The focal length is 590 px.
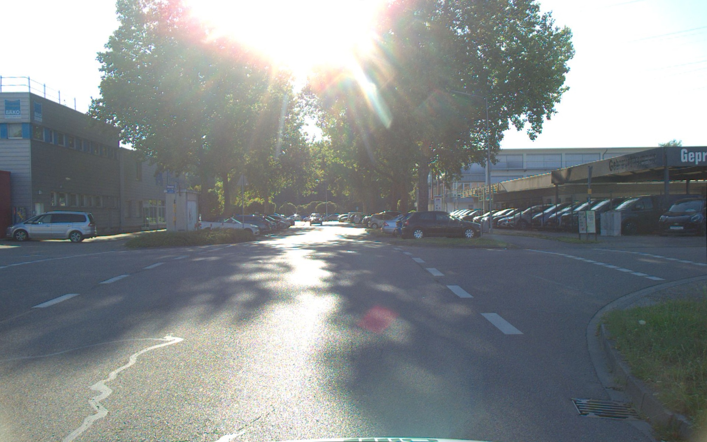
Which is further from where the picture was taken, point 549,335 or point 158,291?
point 158,291

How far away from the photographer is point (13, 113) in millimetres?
37024

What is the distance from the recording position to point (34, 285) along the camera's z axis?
1336cm

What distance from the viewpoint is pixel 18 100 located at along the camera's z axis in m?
37.0

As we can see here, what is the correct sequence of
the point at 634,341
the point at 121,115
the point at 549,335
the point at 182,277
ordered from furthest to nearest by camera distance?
1. the point at 121,115
2. the point at 182,277
3. the point at 549,335
4. the point at 634,341

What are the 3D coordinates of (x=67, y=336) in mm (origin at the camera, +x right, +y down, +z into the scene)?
(-3874, 1502, 7890)

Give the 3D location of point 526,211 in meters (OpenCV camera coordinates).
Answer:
(12.04, -0.37, 42.72)

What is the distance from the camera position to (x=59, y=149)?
40.8 meters

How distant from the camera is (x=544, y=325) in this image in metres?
8.24

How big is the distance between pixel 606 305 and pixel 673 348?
161 inches

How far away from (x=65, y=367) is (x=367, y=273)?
853 centimetres

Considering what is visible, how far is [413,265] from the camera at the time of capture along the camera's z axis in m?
15.9

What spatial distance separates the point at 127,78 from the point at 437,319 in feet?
115

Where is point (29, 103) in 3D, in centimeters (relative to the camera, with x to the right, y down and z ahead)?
(-2057, -675, 3704)

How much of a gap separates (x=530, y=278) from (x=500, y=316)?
4650 millimetres

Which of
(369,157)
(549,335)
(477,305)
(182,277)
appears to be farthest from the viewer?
(369,157)

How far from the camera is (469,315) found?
29.5 feet

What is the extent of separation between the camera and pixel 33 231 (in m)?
34.2

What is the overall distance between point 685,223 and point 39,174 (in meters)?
36.6

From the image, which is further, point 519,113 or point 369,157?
point 369,157

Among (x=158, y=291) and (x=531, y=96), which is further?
(x=531, y=96)

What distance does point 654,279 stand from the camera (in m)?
12.9

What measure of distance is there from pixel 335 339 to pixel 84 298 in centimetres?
610
